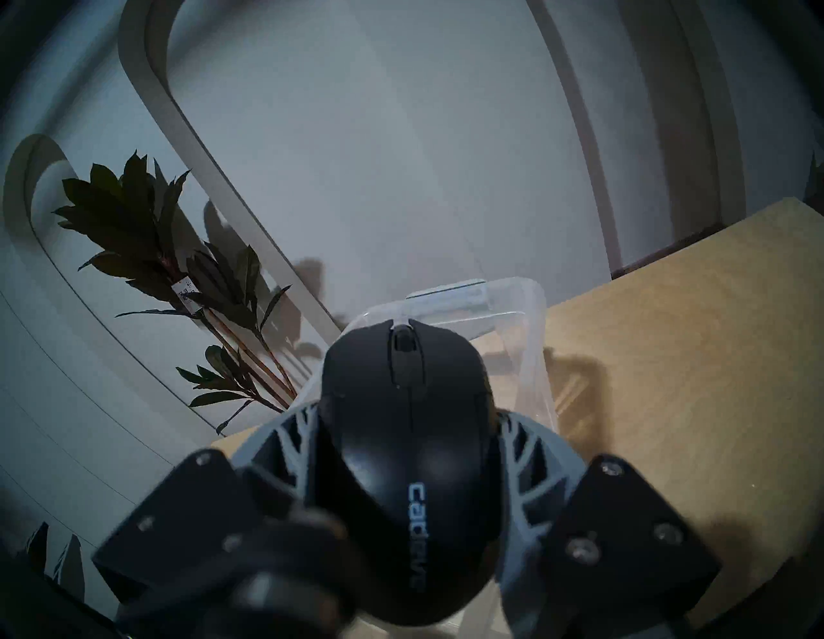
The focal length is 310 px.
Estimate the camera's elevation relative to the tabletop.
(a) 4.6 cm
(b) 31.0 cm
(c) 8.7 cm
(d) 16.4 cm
b
